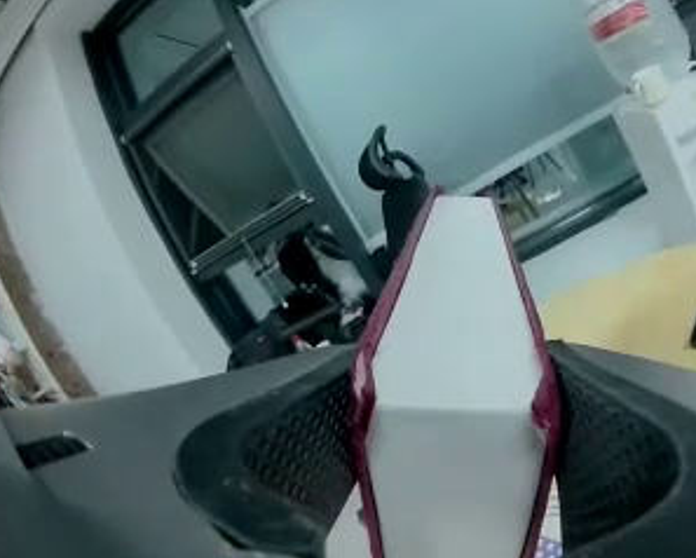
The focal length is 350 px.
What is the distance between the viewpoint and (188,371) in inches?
73.35

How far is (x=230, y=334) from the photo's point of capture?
2.040m

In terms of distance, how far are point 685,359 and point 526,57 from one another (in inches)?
52.44

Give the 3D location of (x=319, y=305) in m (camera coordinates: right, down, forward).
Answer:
(-0.143, 0.137, 1.934)

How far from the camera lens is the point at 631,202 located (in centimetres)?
115.3

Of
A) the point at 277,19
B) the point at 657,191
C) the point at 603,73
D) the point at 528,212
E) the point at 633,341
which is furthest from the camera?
the point at 528,212

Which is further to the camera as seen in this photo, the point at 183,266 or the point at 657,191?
the point at 183,266

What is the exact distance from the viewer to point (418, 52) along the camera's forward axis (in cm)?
123.5

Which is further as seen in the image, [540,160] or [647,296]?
[540,160]

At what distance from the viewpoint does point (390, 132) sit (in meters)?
1.415

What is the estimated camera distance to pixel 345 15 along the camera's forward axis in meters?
1.264

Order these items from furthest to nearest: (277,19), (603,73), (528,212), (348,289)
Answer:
(348,289) > (528,212) > (277,19) > (603,73)

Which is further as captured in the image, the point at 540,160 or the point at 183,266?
the point at 183,266

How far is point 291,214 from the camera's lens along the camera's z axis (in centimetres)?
161.0

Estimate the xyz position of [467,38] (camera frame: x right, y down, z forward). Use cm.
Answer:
(43.2, -95.1, 114.3)

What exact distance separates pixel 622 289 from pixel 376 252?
1.238 metres

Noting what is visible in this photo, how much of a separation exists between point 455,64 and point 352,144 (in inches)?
22.16

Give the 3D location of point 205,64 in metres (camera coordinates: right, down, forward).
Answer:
(-0.703, -0.897, 1.450)

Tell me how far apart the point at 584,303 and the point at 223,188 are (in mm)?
1819

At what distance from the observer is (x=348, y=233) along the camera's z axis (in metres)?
1.542

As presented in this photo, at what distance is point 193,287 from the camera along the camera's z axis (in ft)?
6.410

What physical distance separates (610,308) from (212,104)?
1.826m

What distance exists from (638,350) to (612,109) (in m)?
1.278
